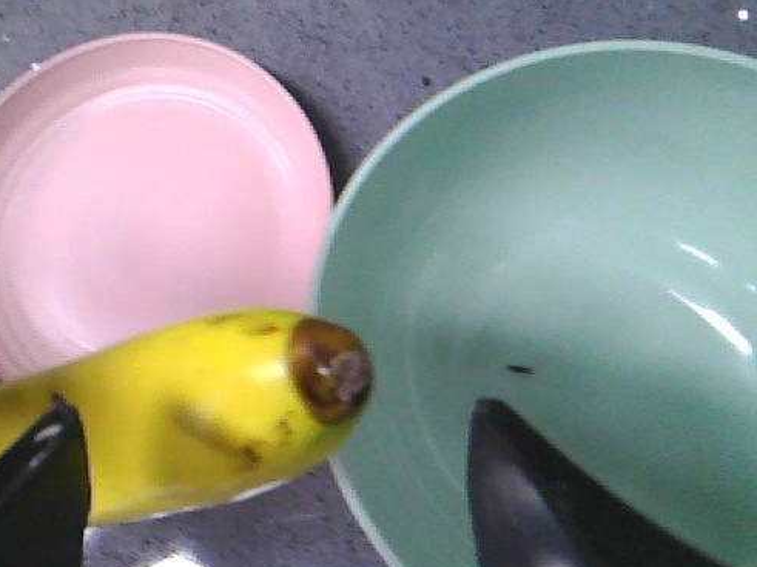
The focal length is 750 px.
> If this photo were printed on thin paper and viewed from the front, which side would the green bowl at (543, 244) be on, right or left?
Right
> Suppose a toy car drives from the green bowl at (543, 244) straight to the photo's left side. Does it have to cross the middle of the photo?
Yes
